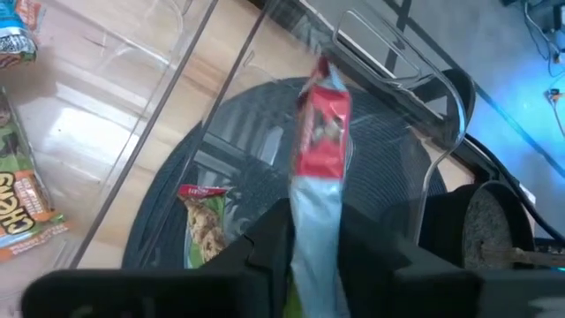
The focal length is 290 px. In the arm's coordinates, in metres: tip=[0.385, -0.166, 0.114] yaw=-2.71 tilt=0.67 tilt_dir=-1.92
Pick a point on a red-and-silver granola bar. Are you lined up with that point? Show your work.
Red-and-silver granola bar: at (320, 151)
Spot straight below the gripper: (223, 200)
Offset right in the image ~ -0.012 m (measured in the arm's xy plane; from this camera angle, the point appears right of the landing spot)
Offset up in the image ~ 0.019 m
Image right, in the arm's axes = (cos(yaw), sin(yaw)) = (cos(-2.71), sin(-2.71)) = (-0.908, -0.418)
Image up, in the arm's axes = (-sin(yaw), cos(yaw)) = (0.418, -0.908)
Move = offset right * image right + offset up * image up = -0.012 * (-0.908, -0.418) + 0.019 * (0.418, -0.908) = (0.019, -0.012) m
Target = tip + move = (0.385, -0.166) + (0.019, -0.012) = (0.404, -0.178) m
Length of the move = sqrt(0.019**2 + (-0.012)**2) = 0.022 m
Lined up (within 0.02 m)? 0.022 >= 0.02, so no
